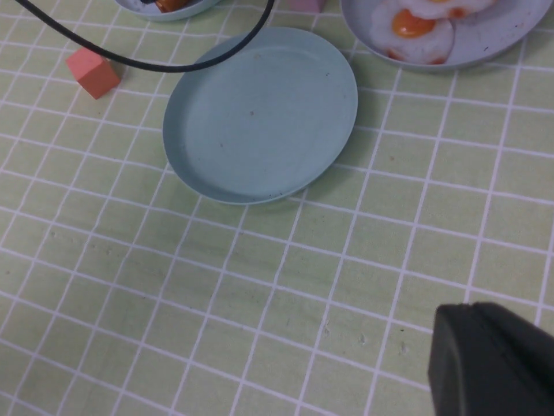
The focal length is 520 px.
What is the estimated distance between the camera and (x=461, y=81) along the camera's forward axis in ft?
1.501

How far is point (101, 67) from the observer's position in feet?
1.770

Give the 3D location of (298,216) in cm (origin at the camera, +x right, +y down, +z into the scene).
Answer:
(1.8, 0.7, 45.0)

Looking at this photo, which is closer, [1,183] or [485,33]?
[485,33]

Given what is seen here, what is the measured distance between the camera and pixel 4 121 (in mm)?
593

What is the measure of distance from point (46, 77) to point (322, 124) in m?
0.341

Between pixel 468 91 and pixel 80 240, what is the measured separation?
37.8 cm

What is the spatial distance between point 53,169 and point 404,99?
35.9 cm

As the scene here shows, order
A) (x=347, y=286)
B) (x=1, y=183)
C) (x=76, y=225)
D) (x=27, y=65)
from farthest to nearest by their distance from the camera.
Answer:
(x=27, y=65)
(x=1, y=183)
(x=76, y=225)
(x=347, y=286)

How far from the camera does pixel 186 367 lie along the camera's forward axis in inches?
16.71

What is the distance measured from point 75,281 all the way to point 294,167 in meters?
0.230

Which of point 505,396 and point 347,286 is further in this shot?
point 347,286

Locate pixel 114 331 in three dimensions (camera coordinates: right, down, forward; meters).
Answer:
(-0.143, 0.108, 0.454)

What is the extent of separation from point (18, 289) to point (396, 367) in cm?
35.7

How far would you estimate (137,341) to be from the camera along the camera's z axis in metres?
0.444

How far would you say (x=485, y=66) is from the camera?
45.7 cm

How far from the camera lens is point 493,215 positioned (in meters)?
0.406

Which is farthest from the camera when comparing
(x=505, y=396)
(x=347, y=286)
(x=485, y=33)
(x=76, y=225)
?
(x=76, y=225)

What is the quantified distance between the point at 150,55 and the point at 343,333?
0.364 metres

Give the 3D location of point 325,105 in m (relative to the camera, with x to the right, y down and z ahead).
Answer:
(0.044, -0.094, 0.482)

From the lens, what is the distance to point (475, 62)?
1.443 feet

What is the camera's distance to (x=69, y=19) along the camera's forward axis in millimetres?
630

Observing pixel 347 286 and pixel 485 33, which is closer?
pixel 347 286
